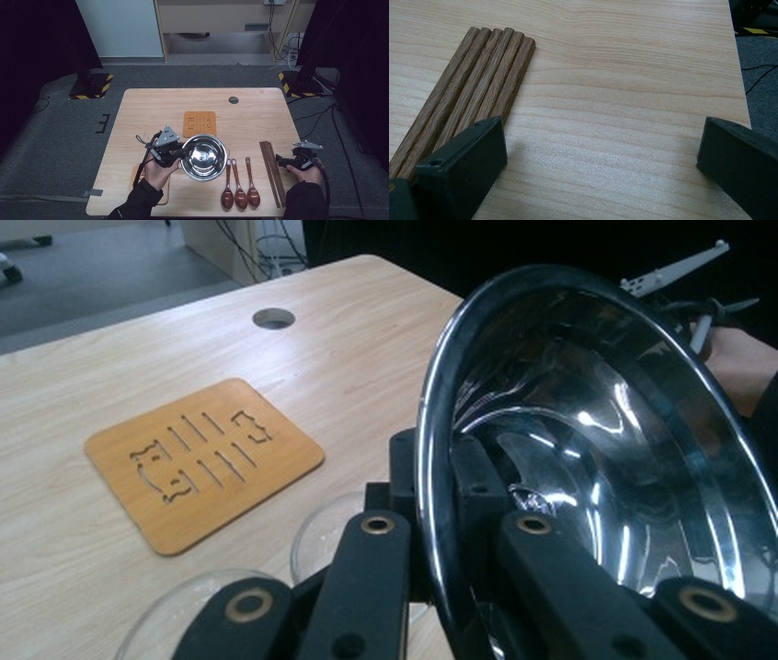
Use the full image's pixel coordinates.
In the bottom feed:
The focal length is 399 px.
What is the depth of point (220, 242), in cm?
166.7
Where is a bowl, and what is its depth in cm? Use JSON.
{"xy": [597, 459], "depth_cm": 17.6}
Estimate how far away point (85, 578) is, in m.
0.245
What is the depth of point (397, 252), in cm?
152.1
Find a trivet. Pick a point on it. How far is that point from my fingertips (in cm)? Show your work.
Where the fingertips would meet: at (424, 465), depth ~ 11.4 cm
Trivet: at (204, 461), depth ~ 31.5 cm
Ahead = object depth - fingertip depth = 31.5 - 11.4 = 20.1 cm
Right of the fingertips ~ -15.7 cm
Down from the fingertips ~ 1.0 cm
Distance = sqrt(ahead**2 + right**2 + down**2) = sqrt(20.1**2 + (-15.7)**2 + 1.0**2) = 25.5 cm
